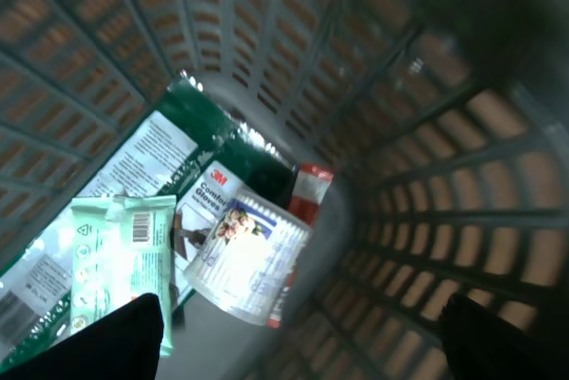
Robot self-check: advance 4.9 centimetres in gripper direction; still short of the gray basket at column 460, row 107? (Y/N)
Y
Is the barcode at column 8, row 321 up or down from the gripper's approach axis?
In the tool frame, pointing straight at the barcode at column 8, row 321 requires the gripper to move down.
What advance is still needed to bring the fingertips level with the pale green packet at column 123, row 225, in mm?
Around 176 millimetres forward.
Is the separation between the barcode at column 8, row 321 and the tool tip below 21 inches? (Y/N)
Y
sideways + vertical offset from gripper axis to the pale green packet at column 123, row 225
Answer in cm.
Shift 15.0 centimetres to the left and 8.2 centimetres down.
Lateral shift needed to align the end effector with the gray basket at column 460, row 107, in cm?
7.6 centimetres to the right, more or less.
